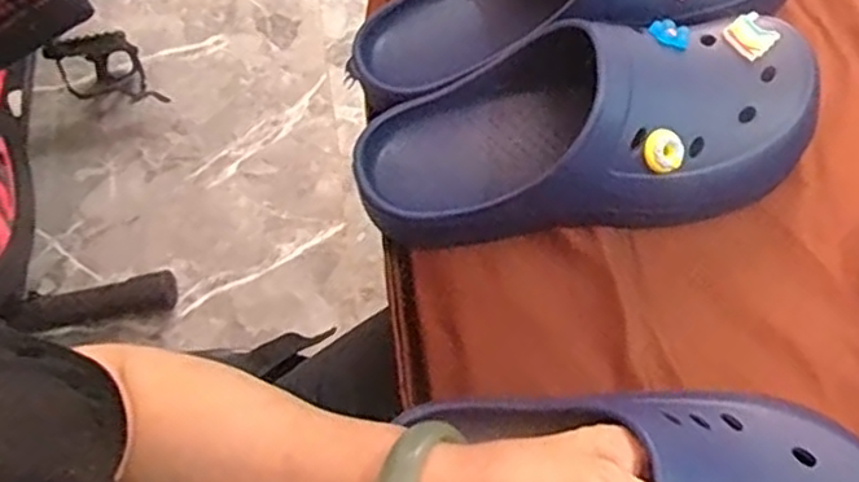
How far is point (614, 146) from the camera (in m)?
0.428
